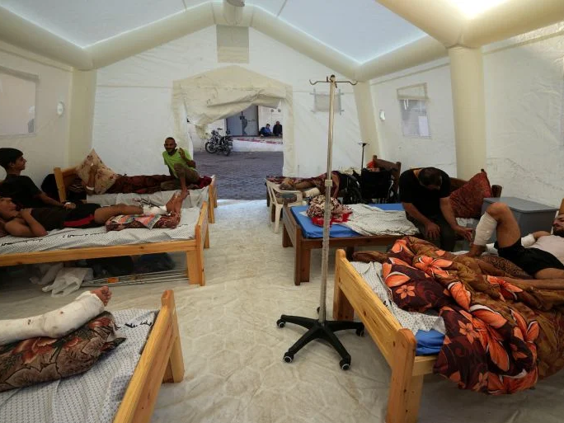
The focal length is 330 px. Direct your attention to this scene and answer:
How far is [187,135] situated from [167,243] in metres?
3.19

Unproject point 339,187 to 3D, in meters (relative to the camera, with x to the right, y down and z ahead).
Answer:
(0.84, -0.35, 4.82)

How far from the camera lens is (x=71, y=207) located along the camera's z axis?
11.4 feet

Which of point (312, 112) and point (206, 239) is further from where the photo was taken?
point (312, 112)

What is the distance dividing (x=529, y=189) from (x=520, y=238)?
1136 mm

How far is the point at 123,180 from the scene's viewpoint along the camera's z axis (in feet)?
15.6

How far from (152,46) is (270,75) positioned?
1.86 meters

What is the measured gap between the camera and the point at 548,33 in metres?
2.71

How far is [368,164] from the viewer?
5.83 metres

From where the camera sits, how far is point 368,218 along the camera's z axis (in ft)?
11.3

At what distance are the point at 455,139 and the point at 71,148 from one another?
200 inches

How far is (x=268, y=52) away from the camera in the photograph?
5.59m

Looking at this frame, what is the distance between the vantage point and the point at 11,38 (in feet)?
11.0

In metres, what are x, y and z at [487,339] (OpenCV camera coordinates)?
(0.95, 0.59, 1.50)

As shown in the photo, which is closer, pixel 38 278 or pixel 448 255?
pixel 448 255

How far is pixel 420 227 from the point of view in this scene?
322 centimetres

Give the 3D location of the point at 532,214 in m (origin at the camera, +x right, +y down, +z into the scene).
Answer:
(2.11, 0.03, 2.74)

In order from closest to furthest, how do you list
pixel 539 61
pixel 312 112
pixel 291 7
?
pixel 539 61, pixel 291 7, pixel 312 112

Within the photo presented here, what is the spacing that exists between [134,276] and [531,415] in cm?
308

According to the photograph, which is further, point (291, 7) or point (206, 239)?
point (291, 7)

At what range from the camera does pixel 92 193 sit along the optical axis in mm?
4533

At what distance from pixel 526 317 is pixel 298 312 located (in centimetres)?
148

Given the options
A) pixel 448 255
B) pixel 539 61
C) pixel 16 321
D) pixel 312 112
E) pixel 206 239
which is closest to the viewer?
pixel 16 321
